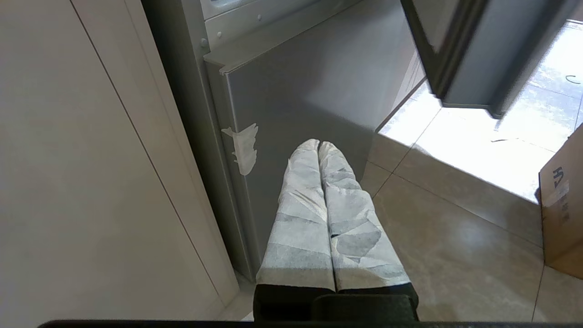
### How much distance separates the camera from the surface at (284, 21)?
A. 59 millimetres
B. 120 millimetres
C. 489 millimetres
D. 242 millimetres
C.

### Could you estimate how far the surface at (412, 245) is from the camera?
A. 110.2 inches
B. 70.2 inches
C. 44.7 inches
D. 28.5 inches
C.

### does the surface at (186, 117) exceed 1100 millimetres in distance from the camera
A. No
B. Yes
A.

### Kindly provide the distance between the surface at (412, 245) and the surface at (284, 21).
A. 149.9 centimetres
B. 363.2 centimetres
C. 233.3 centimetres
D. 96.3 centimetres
D.

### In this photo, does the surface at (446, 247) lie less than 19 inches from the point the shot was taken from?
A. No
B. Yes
A.

